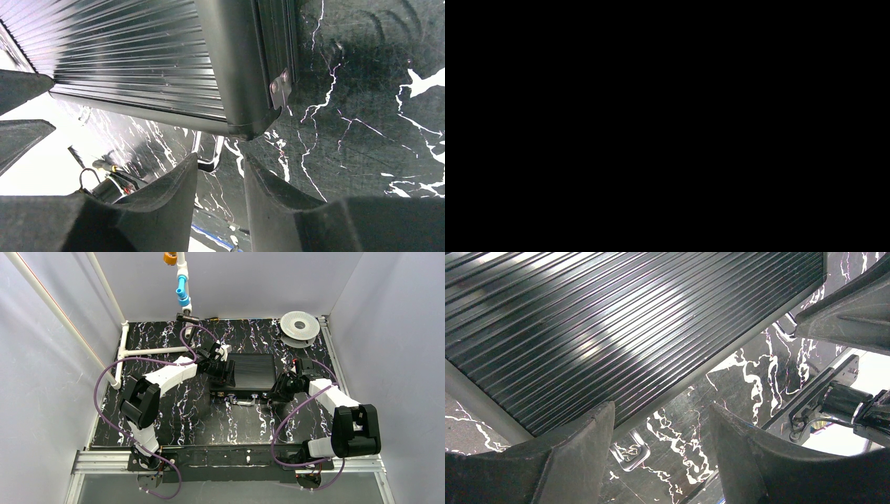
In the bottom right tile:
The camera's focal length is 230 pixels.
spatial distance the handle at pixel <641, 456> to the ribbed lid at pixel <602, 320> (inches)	7.3
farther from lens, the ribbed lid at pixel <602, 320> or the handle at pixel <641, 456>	handle
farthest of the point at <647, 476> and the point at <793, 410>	point at <793, 410>
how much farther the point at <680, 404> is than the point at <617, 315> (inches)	5.3
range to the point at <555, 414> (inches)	5.3
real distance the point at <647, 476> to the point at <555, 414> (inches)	7.2
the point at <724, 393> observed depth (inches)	11.7
